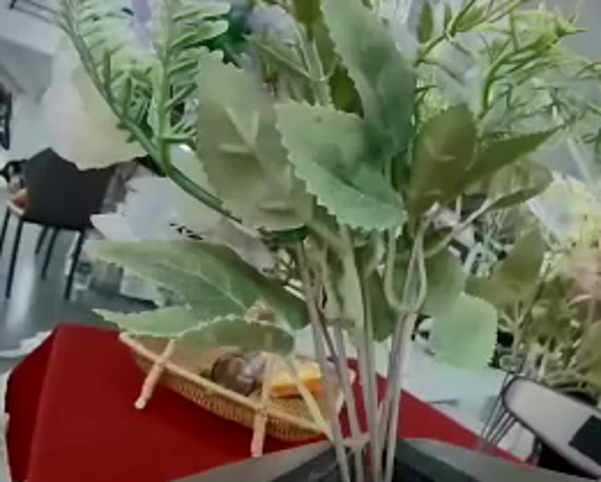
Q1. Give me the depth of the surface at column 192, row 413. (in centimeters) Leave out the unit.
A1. 36

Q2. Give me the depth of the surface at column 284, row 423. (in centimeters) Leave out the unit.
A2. 32

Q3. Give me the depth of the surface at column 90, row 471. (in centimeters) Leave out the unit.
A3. 23

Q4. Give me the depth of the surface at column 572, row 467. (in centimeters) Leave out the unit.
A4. 12

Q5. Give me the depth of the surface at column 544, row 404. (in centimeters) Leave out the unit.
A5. 14

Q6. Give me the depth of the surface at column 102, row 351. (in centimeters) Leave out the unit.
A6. 44

